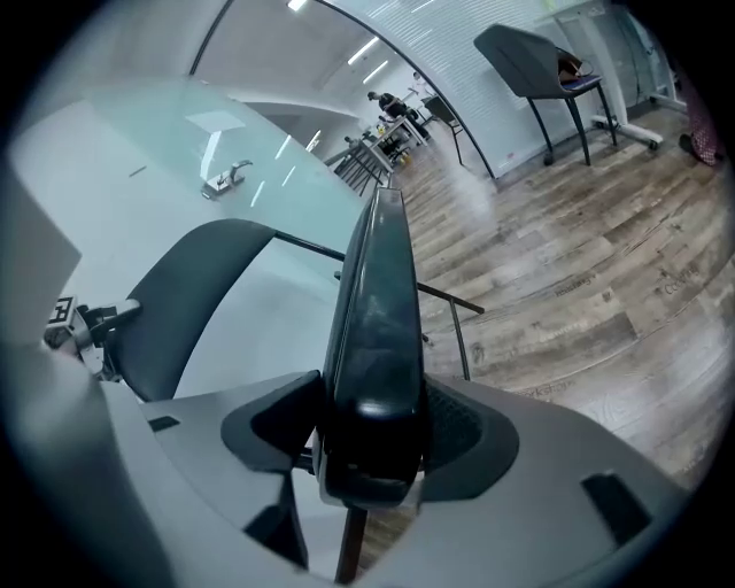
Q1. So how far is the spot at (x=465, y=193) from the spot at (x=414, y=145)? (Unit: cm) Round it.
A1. Around 367 centimeters.

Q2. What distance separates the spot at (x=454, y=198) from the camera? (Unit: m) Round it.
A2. About 1.19 meters from the camera.

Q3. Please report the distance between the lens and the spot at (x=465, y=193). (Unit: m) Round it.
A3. Looks like 1.11 meters.

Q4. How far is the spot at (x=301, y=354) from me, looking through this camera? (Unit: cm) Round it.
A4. Estimated at 57 centimeters.

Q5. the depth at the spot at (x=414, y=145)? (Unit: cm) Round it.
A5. Somewhere near 344 centimeters.

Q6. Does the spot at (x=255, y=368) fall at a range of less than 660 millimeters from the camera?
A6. Yes

